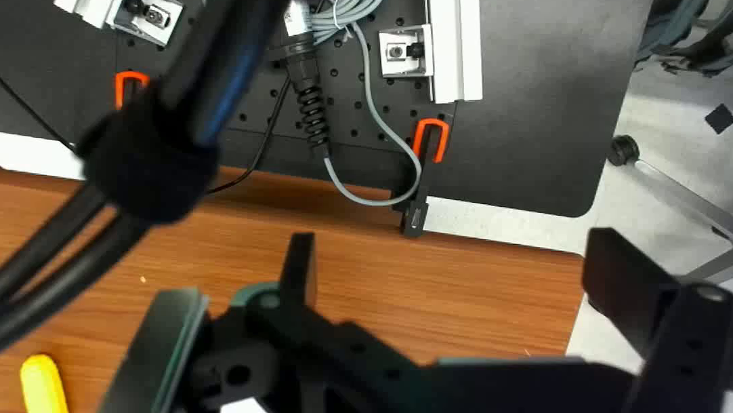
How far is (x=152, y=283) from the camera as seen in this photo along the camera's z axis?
1.492 ft

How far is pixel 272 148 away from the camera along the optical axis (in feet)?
1.50

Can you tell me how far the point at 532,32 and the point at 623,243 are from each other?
1.106 feet

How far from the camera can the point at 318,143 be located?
43.7 centimetres

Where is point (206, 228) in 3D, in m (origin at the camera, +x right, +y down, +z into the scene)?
(-0.140, 0.019, 0.437)

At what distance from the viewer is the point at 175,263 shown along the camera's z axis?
448mm

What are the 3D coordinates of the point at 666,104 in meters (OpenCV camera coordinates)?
(0.794, -0.272, 1.309)

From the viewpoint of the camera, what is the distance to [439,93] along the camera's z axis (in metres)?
0.42

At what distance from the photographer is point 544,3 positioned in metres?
0.42

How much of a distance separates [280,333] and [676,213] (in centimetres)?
155.1

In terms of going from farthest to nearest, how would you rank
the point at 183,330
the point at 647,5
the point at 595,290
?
the point at 647,5 → the point at 595,290 → the point at 183,330

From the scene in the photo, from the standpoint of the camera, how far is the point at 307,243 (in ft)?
0.48

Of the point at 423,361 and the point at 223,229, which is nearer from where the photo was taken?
the point at 223,229

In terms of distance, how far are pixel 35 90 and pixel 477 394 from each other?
1.631ft

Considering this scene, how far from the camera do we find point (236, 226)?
436mm

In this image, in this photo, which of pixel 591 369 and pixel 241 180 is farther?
pixel 241 180

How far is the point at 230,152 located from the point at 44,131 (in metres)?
0.17
